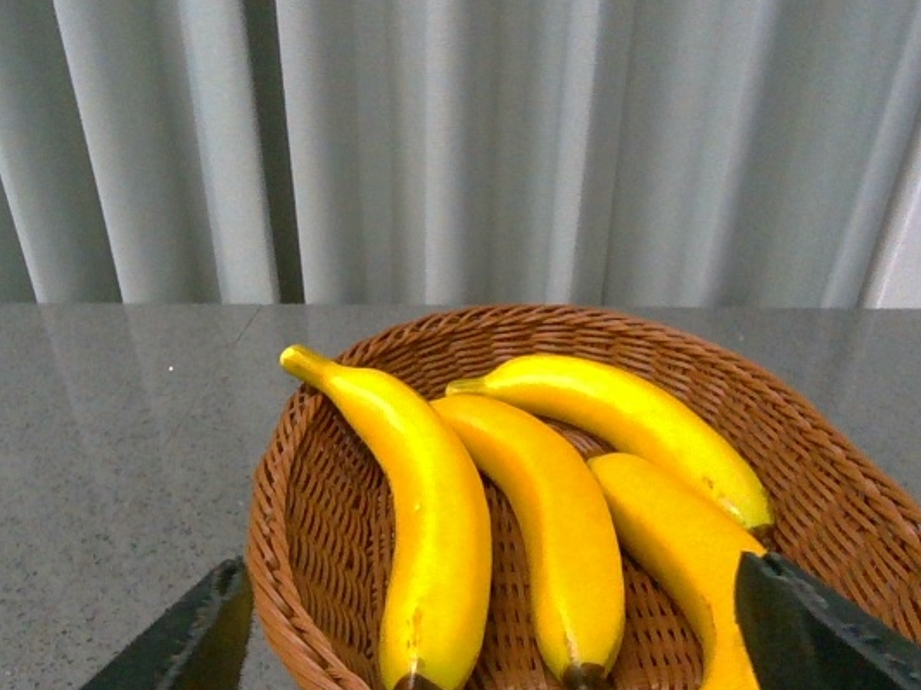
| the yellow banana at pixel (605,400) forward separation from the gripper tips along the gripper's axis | 26.4 cm |
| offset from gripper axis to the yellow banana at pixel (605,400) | right: 9.7 cm and down: 11.5 cm |
